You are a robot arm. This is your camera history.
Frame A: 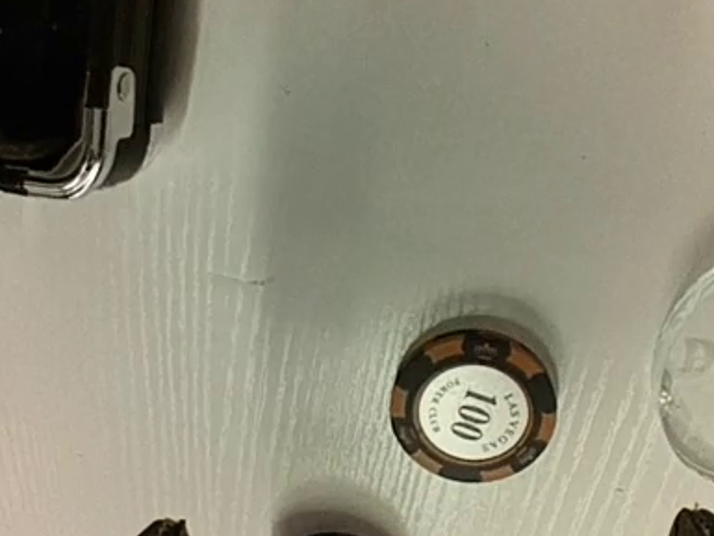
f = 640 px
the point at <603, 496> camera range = 152 mm
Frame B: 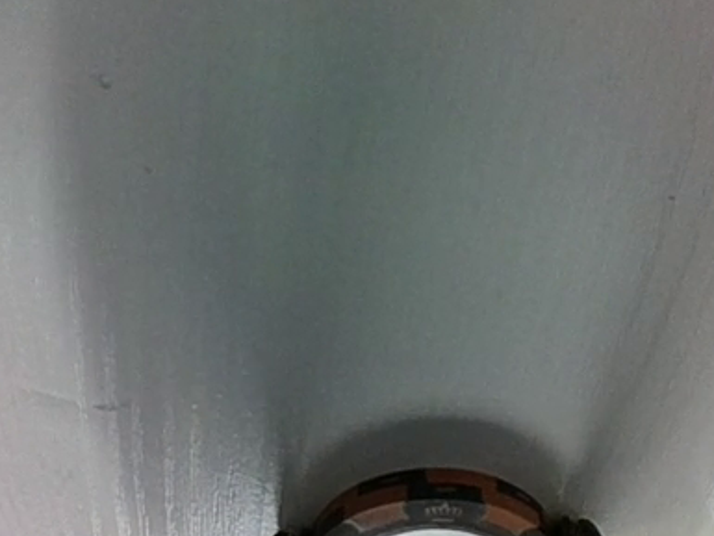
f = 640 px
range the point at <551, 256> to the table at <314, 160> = 30 mm
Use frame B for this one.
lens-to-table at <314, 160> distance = 70 mm
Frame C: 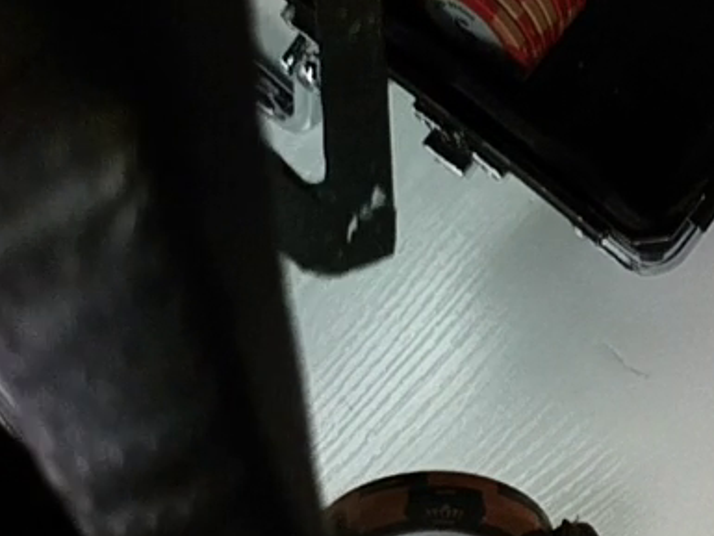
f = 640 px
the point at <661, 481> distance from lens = 180 mm
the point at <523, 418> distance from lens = 190 mm
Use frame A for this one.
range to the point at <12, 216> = 168 mm
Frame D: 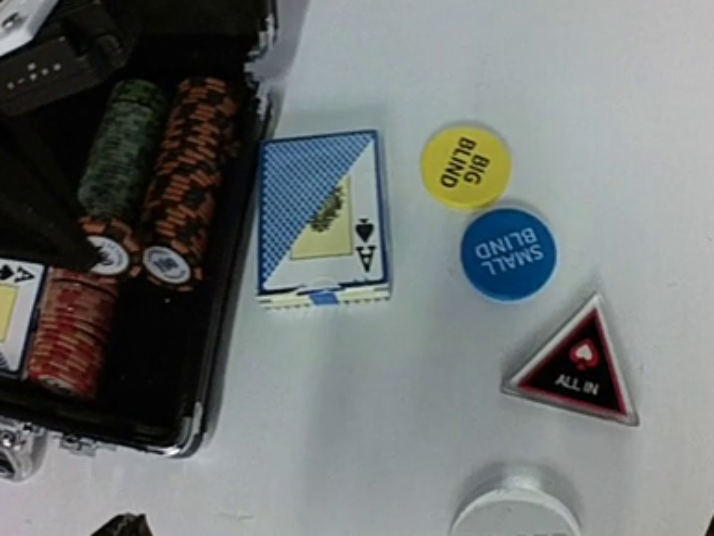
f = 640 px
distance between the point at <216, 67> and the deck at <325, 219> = 110 mm
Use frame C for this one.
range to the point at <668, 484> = 179 mm
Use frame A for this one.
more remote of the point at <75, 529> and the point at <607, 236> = the point at <75, 529>
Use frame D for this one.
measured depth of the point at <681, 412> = 286 mm
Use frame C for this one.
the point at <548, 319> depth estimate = 184 mm
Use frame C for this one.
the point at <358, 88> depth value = 92 mm
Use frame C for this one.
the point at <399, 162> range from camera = 190 mm
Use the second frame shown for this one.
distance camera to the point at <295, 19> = 64 mm
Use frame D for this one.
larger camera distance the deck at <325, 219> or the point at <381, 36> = the point at <381, 36>
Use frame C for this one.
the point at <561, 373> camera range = 185 mm
